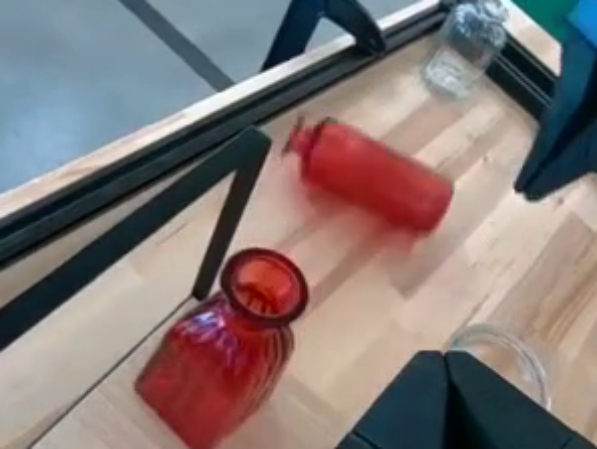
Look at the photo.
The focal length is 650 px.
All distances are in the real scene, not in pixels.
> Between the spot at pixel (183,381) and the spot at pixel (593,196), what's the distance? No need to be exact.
0.52 m
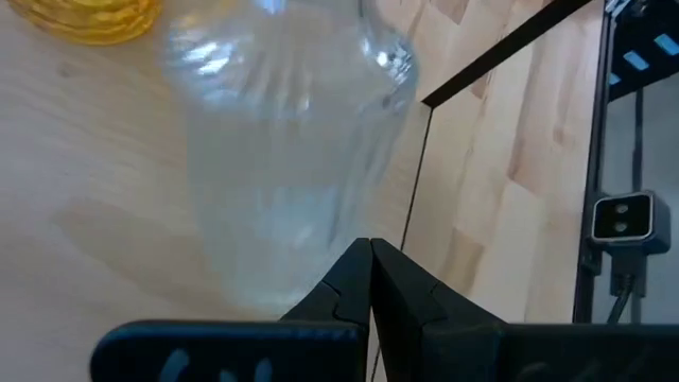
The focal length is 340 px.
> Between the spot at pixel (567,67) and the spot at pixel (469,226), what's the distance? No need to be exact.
0.25 m
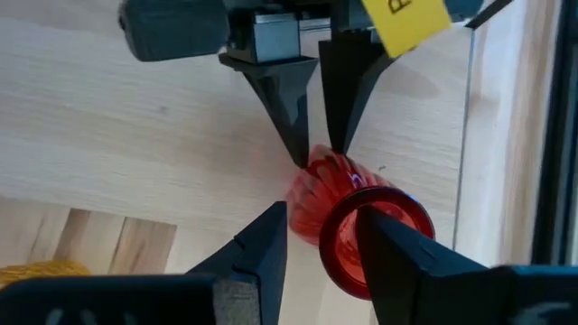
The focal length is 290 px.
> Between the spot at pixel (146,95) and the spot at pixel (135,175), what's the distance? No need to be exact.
0.06 m
